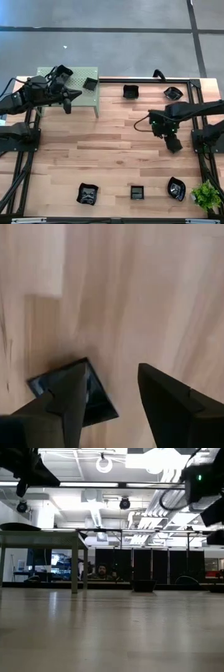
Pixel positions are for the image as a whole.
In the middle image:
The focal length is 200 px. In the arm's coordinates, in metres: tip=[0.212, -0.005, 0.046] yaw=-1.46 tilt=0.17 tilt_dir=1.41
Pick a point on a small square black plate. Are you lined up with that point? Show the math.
Small square black plate: at (97, 404)
Spot straight below the gripper: (121, 337)
Offset right in the image ≈ -0.018 m
Offset up in the image ≈ -0.058 m
Image right, in the arm's axes = (cos(yaw), sin(yaw)) = (cos(-1.46), sin(-1.46)) = (0.111, -0.994)
Image up, in the arm's axes = (-sin(yaw), cos(yaw)) = (0.994, 0.111)
Move = offset right × image right + offset up × image up = -0.018 × (0.111, -0.994) + (-0.058) × (0.994, 0.111) = (-0.060, 0.011) m
Target = tip + move = (0.212, -0.005) + (-0.060, 0.011) = (0.152, 0.006) m
Distance to move = √((-0.060)² + 0.011²) = 0.061 m
Lined up (within 0.02 m)? 0.061 ≥ 0.02, so no
